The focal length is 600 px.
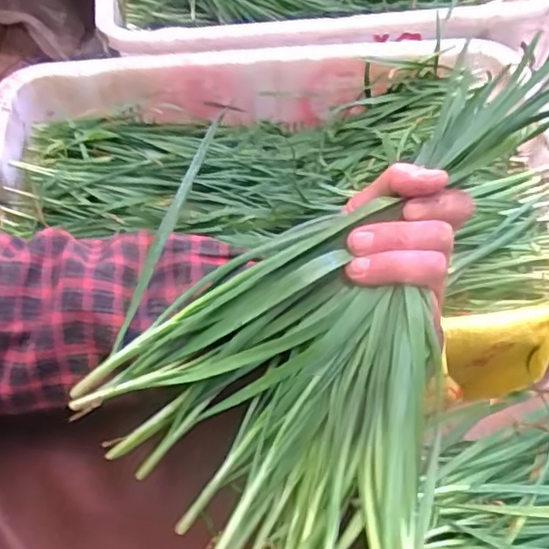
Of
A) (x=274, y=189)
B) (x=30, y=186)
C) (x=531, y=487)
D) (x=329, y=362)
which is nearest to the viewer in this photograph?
(x=329, y=362)

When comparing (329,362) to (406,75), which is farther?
(406,75)

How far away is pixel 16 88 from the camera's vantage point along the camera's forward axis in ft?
2.524

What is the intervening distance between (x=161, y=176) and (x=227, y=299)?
42.2 centimetres

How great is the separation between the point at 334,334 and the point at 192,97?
581mm

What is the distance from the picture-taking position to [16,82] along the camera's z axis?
2.531 ft

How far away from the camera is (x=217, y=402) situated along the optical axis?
0.344m

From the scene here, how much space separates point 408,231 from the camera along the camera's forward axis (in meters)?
0.350

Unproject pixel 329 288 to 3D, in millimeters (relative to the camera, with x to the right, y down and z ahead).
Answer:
(32, 9, 354)

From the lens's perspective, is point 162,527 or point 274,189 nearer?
point 162,527

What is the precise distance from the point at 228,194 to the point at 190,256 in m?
0.372

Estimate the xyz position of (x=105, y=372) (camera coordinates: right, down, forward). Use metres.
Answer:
(-0.097, 0.057, 0.348)

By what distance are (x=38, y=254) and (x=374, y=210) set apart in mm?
205

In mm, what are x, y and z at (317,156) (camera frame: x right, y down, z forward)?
(59, -157, 823)

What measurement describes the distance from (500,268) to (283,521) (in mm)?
390

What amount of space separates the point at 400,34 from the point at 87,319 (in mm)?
704

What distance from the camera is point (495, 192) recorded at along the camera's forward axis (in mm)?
672

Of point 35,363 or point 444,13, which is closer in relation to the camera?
point 35,363

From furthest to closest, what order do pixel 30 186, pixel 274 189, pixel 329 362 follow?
pixel 274 189
pixel 30 186
pixel 329 362

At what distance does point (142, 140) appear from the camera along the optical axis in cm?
79.8

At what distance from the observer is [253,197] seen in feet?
2.493

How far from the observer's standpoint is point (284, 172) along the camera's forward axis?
2.638ft

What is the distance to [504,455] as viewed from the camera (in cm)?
50.2
